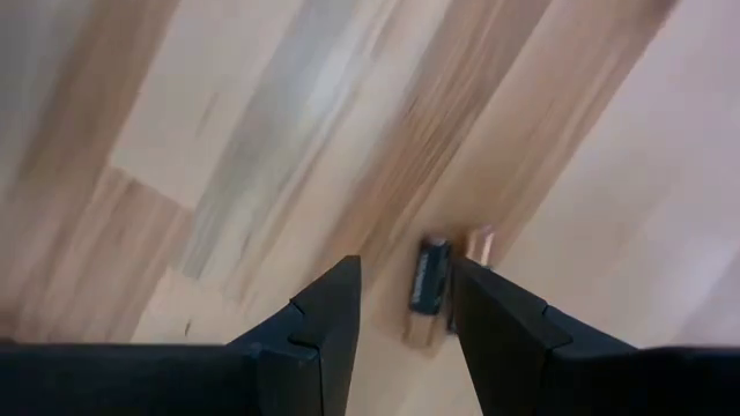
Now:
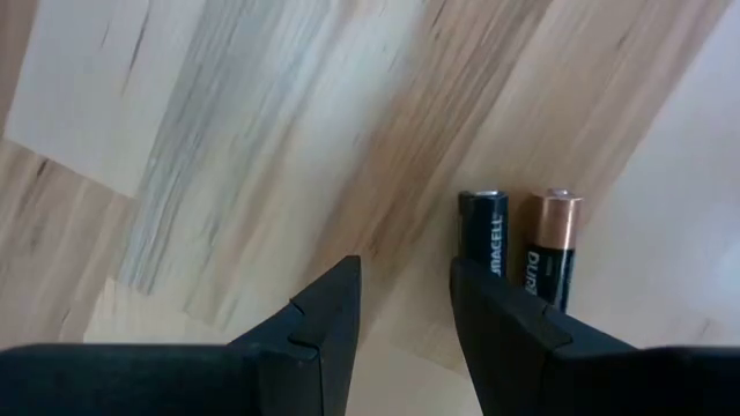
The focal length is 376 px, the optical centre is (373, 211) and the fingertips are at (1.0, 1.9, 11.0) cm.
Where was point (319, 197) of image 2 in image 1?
[325, 218]
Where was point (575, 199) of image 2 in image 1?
[493, 233]
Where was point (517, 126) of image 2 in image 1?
[462, 182]
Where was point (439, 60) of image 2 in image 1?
[412, 135]
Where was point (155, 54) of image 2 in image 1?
[221, 113]
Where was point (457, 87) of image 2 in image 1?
[422, 153]
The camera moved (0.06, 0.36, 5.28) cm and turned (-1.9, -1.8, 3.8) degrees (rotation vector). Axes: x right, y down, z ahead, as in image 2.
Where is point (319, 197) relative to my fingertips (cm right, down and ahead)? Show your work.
Match in image 1: (325, 218)
Lens distortion: small
With the camera's turn undone = (325, 218) rotated by (1.9, 1.8, -3.8) degrees = (337, 208)
Parallax in x = 337 - 319 = 18 px
Pixels from centre = 337 - 373 = -36 px
Depth = (focal length * move right - pixels from centre * move ahead) / parallax = (376 * 0.06 - (-36) * 5.28) / 18 = (22.56 - (-190.08)) / 18 = 212.64 / 18 = 11.8 cm
Right of the camera = (x - centre x) * depth / focal length = (319 - 373) * 11.8 / 376 = -1.7 cm
Down from the camera = (y - centre y) * depth / focal length = (197 - 211) * 11.8 / 376 = -0.4 cm
From the fingertips = (right, down, depth) - fingertips = (-1.7, -0.4, 11.8) - (1.0, 1.9, 11.0) = (-2.7, -2.3, 0.8) cm
Would closing now pinch that exact spot? no
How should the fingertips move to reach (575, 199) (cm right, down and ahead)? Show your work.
Match in image 1: (493, 233)
Lens distortion: small
With the camera's turn undone = (493, 233) rotated by (1.9, 1.8, -3.8) degrees = (507, 212)
Parallax in x = 507 - 575 = -68 px
Pixels from centre = 507 - 373 = 134 px
Depth = (focal length * move right - pixels from centre * move ahead) / parallax = (376 * 0.06 - 134 * 5.28) / (-68) = (22.56 - 707.52) / (-68) = -684.96 / (-68) = 10.1 cm
Right of the camera = (x - centre x) * depth / focal length = (575 - 373) * 10.1 / 376 = 5.4 cm
Down from the camera = (y - centre y) * depth / focal length = (199 - 211) * 10.1 / 376 = -0.3 cm
From the fingertips = (right, down, depth) - fingertips = (5.4, -0.3, 10.1) - (1.0, 1.9, 11.0) = (4.4, -2.2, -0.9) cm
Would closing now pinch that exact spot? no
